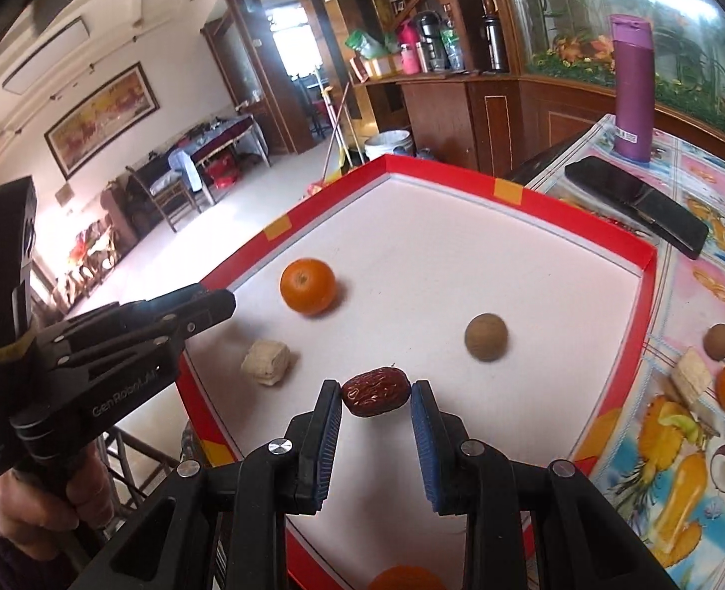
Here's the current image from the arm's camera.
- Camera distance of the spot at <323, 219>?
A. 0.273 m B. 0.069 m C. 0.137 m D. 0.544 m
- A
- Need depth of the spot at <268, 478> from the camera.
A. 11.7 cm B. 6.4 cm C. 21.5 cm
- B
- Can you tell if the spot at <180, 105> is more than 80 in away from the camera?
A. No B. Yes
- B
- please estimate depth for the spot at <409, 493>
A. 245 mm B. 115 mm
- B
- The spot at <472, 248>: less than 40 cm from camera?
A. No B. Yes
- B
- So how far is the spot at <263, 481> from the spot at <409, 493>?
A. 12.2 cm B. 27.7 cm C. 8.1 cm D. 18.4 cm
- C
